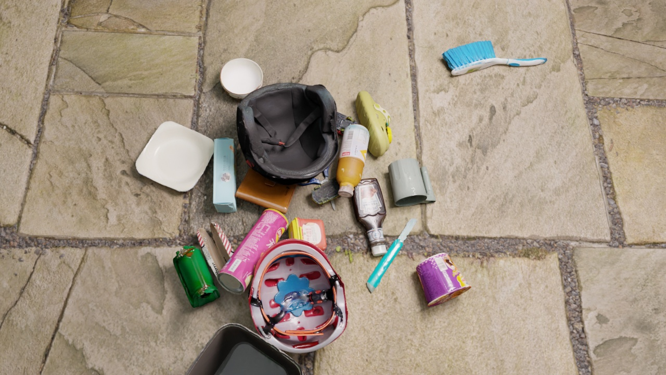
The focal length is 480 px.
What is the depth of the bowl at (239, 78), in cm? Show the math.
Opposite edges: (220, 78), (263, 78)
Real size ≈ 11.6 cm
Size in pixels = 263 − 220 = 43 px
Depth = focal length × real size ÷ size in pixels = 480 × 11.6 ÷ 43 = 129.5 cm
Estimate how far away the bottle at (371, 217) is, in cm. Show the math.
Opposite edges: (363, 178), (380, 256)
Real size ≈ 19.9 cm
Size in pixels = √((380 − 363)² + (256 − 178)²) = 80 px
Depth = focal length × real size ÷ size in pixels = 480 × 19.9 ÷ 80 = 119.4 cm
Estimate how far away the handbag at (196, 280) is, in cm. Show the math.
Opposite edges: (183, 246), (207, 303)
Real size ≈ 14.0 cm
Size in pixels = √((207 − 183)² + (303 − 246)²) = 62 px
Depth = focal length × real size ÷ size in pixels = 480 × 14.0 ÷ 62 = 108.4 cm
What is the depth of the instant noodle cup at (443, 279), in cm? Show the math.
Opposite edges: (430, 257), (451, 299)
Real size ≈ 11.3 cm
Size in pixels = √((451 − 430)² + (299 − 257)²) = 47 px
Depth = focal length × real size ÷ size in pixels = 480 × 11.3 ÷ 47 = 115.4 cm
